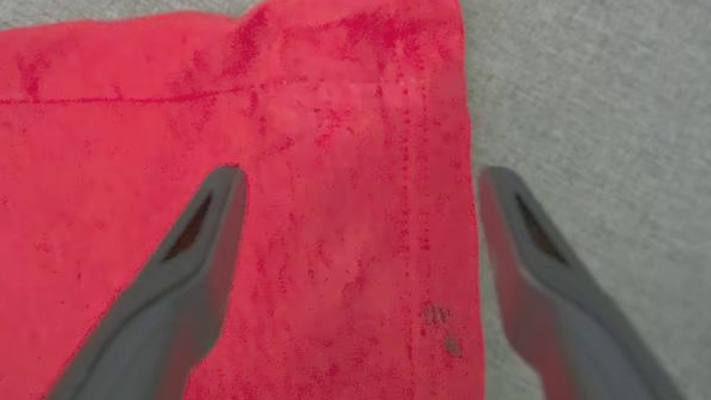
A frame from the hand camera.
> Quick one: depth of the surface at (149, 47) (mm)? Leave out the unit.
144
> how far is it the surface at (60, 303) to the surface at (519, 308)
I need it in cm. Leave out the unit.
11.6
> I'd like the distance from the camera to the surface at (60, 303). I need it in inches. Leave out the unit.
5.9
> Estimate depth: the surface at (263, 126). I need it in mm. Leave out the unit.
148
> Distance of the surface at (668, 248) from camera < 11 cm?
no
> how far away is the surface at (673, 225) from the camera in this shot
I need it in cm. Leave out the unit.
15.5
